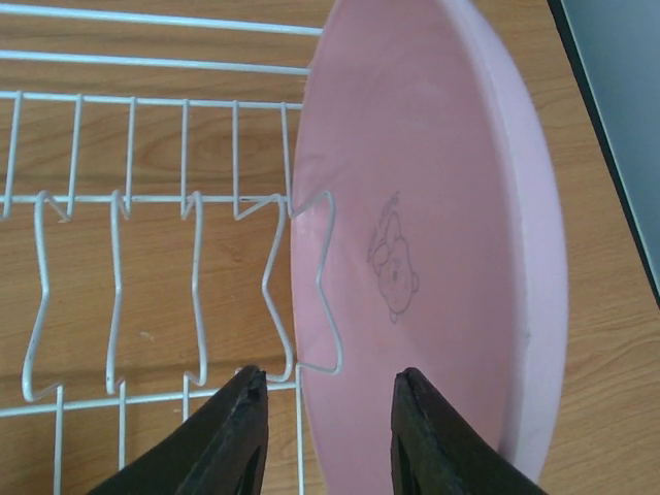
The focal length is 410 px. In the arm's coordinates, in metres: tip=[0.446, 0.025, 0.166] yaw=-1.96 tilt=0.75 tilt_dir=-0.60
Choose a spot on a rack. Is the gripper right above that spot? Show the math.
Rack: pixel (63, 201)
Spot straight below the gripper: (288, 360)
Gap right in the picture ≈ -0.137 m
Gap up in the picture ≈ 0.093 m
Picture right, in the arm's axes = (cos(yaw), sin(yaw)) = (cos(-1.96), sin(-1.96)) = (-0.379, -0.925)
Picture up, in the arm's axes = (-sin(yaw), cos(yaw)) = (0.925, -0.379)
Move = gap right * picture right + gap up * picture up = -0.137 * (-0.379, -0.925) + 0.093 * (0.925, -0.379) = (0.138, 0.091) m
New position = tip + move = (0.446, 0.025) + (0.138, 0.091) = (0.584, 0.116) m
Length of the move = sqrt(0.138^2 + 0.091^2) = 0.165 m
Lined up (within 0.02 m)? 0.165 >= 0.02, so no
